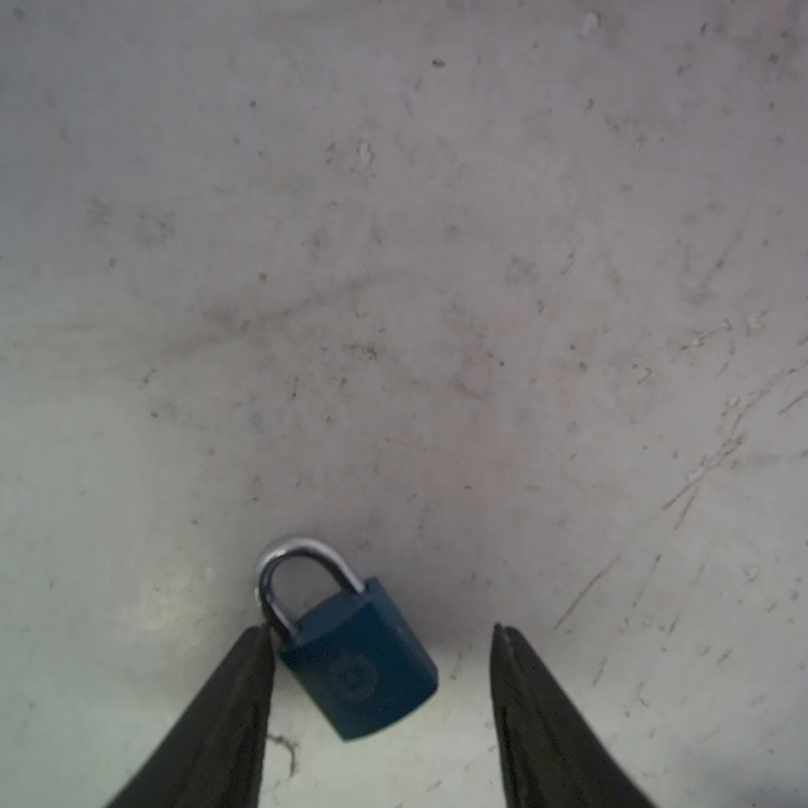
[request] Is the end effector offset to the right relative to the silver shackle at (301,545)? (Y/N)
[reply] Y
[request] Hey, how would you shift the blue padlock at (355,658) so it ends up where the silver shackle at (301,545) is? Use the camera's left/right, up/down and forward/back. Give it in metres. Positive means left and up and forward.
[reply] 0.012, 0.019, 0.007
